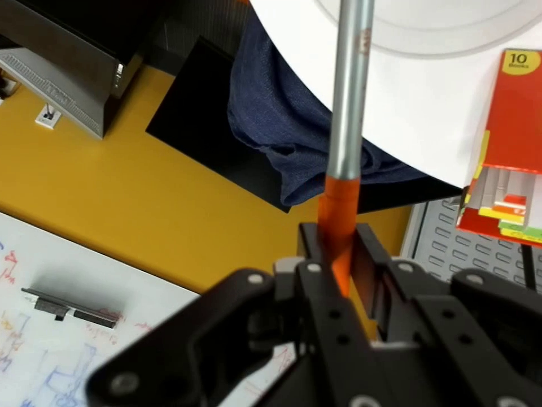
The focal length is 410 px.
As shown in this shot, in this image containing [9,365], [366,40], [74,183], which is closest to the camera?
[366,40]

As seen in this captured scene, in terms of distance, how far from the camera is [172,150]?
1619 mm

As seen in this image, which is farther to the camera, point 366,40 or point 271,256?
point 271,256

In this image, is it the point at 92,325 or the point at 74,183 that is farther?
the point at 74,183

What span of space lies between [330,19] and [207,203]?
131.2 centimetres

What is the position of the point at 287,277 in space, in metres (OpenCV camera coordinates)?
(0.005, 0.024, 0.131)

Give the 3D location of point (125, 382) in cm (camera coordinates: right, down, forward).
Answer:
(-2.9, 3.6, 8.2)

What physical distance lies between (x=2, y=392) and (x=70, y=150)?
0.84m

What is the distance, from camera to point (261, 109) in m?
0.61

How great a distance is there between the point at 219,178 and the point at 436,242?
81.0 cm

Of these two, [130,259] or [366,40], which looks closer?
[366,40]

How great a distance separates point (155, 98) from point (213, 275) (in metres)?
0.76

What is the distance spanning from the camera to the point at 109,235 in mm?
1479

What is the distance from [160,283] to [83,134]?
0.65 meters

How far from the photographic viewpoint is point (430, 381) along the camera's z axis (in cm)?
8.6

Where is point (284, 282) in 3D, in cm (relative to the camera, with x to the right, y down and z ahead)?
(0.4, 2.5, 12.9)

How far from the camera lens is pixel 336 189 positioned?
15.4 cm

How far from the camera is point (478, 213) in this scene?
34.4 centimetres

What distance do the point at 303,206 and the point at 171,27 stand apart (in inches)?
33.79

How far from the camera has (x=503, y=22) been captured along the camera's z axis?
273 millimetres

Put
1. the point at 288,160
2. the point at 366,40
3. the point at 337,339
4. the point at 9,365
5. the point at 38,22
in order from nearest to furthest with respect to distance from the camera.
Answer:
the point at 337,339, the point at 366,40, the point at 288,160, the point at 38,22, the point at 9,365

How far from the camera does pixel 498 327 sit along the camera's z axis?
11.4 centimetres

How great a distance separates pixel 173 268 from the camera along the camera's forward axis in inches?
58.52
